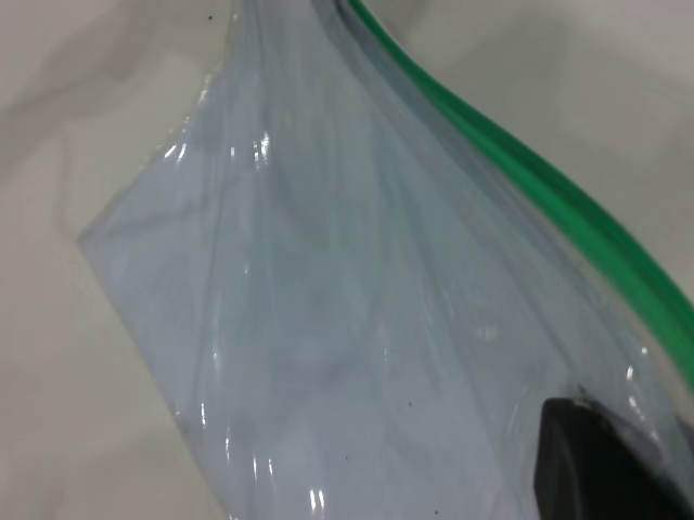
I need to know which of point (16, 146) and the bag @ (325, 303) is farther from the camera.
Point (16, 146)
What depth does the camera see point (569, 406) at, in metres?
0.120 metres
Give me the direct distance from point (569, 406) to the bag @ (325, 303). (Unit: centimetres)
15.2 centimetres
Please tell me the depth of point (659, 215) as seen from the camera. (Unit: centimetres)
24.7 centimetres
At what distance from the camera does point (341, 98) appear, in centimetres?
28.4 centimetres
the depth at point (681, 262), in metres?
0.237 metres
